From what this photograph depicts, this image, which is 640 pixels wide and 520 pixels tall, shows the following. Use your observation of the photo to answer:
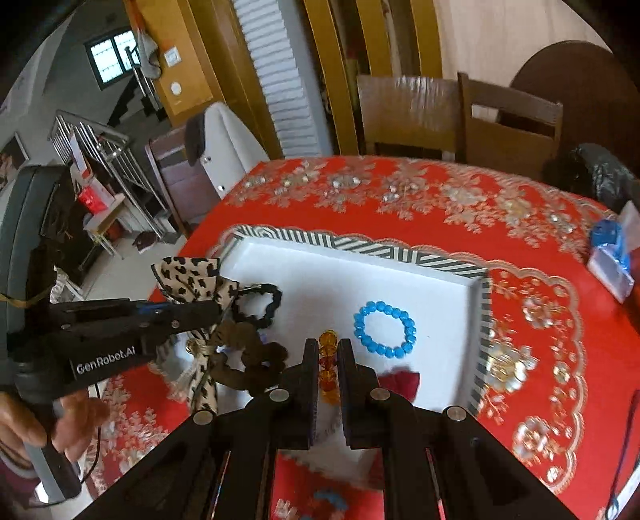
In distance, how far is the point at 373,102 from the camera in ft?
2.19

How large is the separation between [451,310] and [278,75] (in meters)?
0.99

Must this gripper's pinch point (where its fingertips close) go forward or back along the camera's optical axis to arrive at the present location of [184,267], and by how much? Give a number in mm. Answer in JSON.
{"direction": "forward", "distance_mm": 22}

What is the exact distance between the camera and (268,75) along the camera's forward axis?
0.69 metres

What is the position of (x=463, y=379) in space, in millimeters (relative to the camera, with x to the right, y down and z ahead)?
(131, 89, 191)

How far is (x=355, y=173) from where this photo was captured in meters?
0.43

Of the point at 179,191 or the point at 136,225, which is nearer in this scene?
the point at 179,191

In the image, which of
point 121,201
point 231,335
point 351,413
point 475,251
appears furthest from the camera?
point 121,201

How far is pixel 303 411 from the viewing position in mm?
76

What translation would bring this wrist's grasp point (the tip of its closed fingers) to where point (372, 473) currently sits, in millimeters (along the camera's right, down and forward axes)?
(37, 110, 17)

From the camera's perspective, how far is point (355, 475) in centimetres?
16.5

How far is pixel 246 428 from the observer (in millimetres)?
62

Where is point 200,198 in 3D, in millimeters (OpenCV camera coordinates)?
(-477, -334, 838)

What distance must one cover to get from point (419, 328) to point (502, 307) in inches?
4.24

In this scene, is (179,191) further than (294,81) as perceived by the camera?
Yes

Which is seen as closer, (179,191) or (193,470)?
(193,470)

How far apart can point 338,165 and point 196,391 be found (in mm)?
459

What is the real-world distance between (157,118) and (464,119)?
3437 millimetres

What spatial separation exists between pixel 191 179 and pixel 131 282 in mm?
1509

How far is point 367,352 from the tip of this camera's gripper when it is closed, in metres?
0.11

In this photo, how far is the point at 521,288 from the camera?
0.23m

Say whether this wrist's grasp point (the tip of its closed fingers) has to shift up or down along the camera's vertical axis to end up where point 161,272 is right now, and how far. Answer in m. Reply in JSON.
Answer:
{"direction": "up", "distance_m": 0.045}

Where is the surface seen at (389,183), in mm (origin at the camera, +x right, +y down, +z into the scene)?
(115, -173, 391)

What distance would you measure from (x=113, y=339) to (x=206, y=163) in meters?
0.85

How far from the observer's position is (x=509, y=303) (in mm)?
225

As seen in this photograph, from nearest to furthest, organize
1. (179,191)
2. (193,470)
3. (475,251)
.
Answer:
(193,470) < (475,251) < (179,191)

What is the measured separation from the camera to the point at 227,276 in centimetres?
32.9
